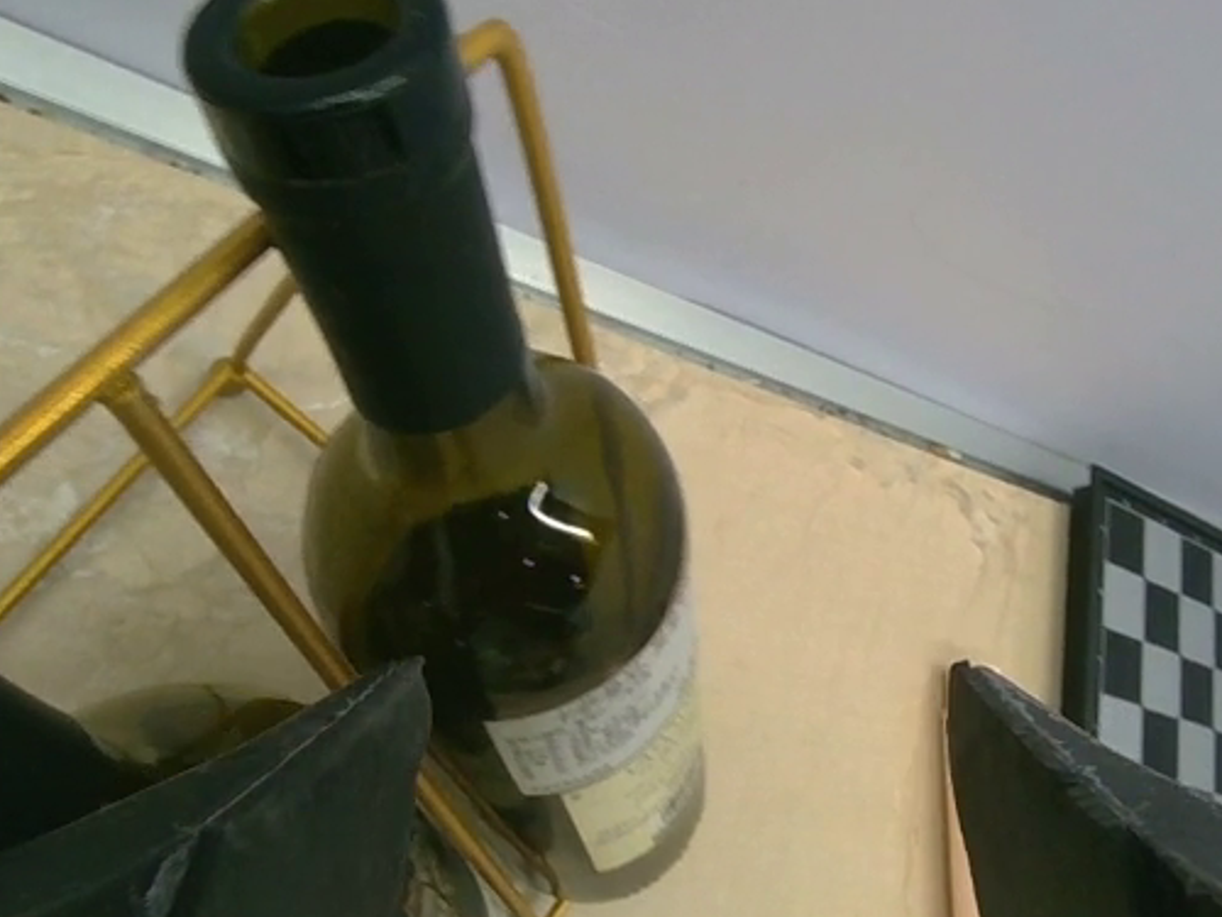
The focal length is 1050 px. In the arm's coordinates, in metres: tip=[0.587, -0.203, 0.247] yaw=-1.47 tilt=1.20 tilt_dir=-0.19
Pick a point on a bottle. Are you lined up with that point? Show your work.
Bottle: pixel (507, 575)
Spot straight below the gripper: (524, 702)
Offset right in the image: about -0.012 m
Offset up in the image: about 0.019 m
Image right, in the arm's axes = (cos(yaw), sin(yaw)) = (cos(-1.47), sin(-1.47)) = (0.101, -0.995)
Image up, in the arm's axes = (-sin(yaw), cos(yaw)) = (0.995, 0.101)
Move = offset right * image right + offset up * image up = -0.012 * (0.101, -0.995) + 0.019 * (0.995, 0.101) = (0.018, 0.014) m
Target = tip + move = (0.587, -0.203) + (0.018, 0.014) = (0.605, -0.189) m
Length of the move = sqrt(0.018^2 + 0.014^2) = 0.023 m
Lined up (within 0.02 m)? 0.023 >= 0.02, so no
